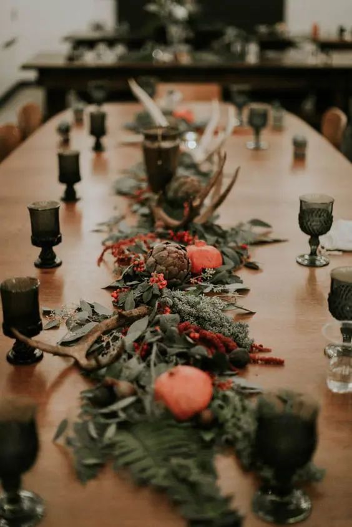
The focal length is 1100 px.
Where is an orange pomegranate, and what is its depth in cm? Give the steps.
Location: (184, 391)
Endpoints: (154, 388), (212, 394)
Size in pixels = sqrt((212 - 154)^2 + (394 - 388)^2) = 58 px
True size: about 7.7 cm
Depth = focal length * true size / size in pixels = 1100 * 7.7 / 58 = 146.0 cm
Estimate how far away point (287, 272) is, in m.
1.999
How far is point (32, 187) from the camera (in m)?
2.607
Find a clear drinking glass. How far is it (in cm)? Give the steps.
Location: (314, 226)
Endpoints: (312, 266), (317, 194)
Size in pixels = sqrt((317 - 312)^2 + (266 - 194)^2) = 72 px
True size: about 13.4 cm
Depth = focal length * true size / size in pixels = 1100 * 13.4 / 72 = 204.7 cm
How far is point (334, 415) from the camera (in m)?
1.514
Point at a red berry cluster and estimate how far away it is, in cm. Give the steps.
Location: (208, 338)
Endpoints: (178, 325), (236, 348)
Size in pixels = sqrt((236 - 178)^2 + (348 - 325)^2) = 62 px
True size: about 9.2 cm
Depth = focal length * true size / size in pixels = 1100 * 9.2 / 62 = 163.2 cm
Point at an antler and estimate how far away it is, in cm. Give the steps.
Location: (88, 342)
Endpoints: (29, 345), (148, 312)
Size in pixels = sqrt((148 - 29)^2 + (345 - 312)^2) = 123 px
True size: about 18.3 cm
Depth = focal length * true size / size in pixels = 1100 * 18.3 / 123 = 163.7 cm
